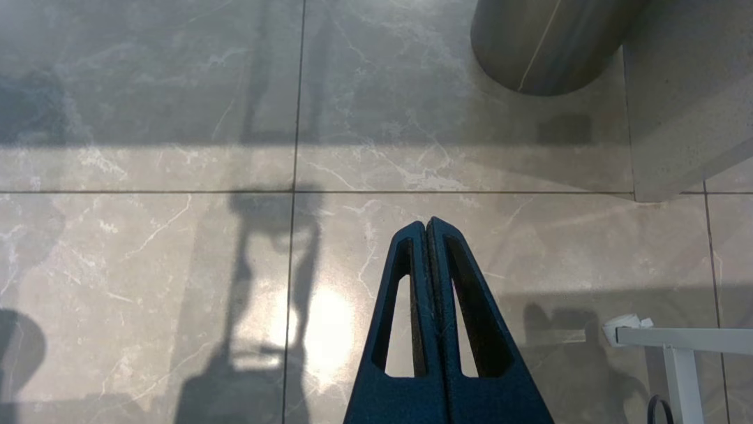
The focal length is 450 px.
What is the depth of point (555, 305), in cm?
61.0
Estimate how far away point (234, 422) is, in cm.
61.0
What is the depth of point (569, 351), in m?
0.598
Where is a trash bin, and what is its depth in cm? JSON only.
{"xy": [545, 40], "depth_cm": 56.4}
